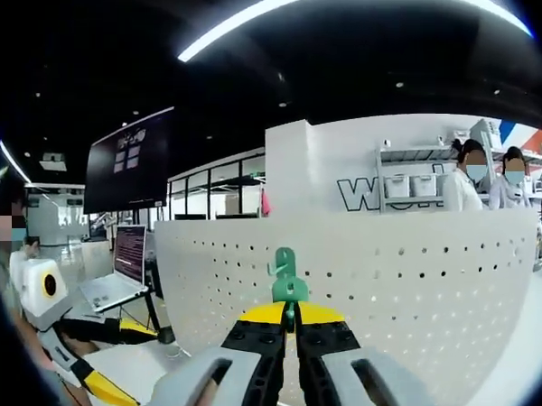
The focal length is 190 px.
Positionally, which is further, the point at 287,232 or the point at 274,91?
the point at 274,91

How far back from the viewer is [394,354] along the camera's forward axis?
5.42 inches

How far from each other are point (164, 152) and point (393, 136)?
272.1cm

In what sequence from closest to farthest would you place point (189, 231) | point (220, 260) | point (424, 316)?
point (424, 316)
point (220, 260)
point (189, 231)

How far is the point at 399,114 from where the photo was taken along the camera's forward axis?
2114 millimetres

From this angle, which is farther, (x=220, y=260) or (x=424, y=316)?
(x=220, y=260)

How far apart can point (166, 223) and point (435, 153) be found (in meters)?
2.670

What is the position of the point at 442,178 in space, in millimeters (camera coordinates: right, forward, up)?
(1894, 1490, 315)

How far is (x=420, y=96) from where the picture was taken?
5.584 feet

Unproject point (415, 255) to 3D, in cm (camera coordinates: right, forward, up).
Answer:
(14.2, 14.4, -5.1)

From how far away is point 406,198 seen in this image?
5.352 ft

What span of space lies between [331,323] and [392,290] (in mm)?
130

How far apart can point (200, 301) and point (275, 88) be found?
102.24 inches

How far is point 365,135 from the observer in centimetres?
239.9

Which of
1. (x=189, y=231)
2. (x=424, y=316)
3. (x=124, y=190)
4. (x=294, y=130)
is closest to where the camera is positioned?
(x=424, y=316)

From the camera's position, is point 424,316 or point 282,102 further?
point 282,102

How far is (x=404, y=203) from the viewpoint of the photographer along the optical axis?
2.001m

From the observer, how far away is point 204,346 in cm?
31.5

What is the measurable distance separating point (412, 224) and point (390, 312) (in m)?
0.099

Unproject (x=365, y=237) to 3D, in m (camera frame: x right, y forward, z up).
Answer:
(0.094, 0.173, -0.034)

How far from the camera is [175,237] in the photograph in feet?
1.144

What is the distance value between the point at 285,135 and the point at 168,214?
449.7 cm

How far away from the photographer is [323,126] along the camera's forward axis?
276.7 centimetres
